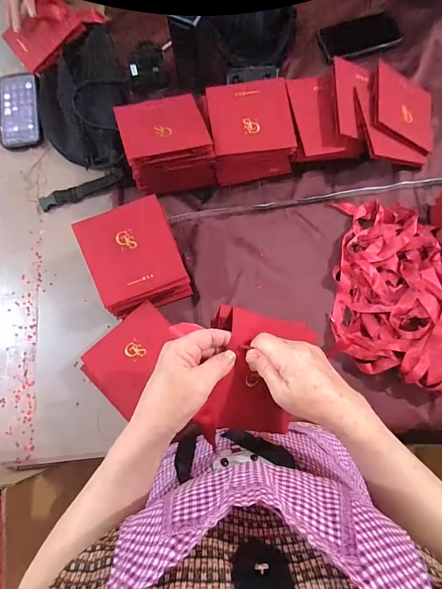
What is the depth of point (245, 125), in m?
0.559
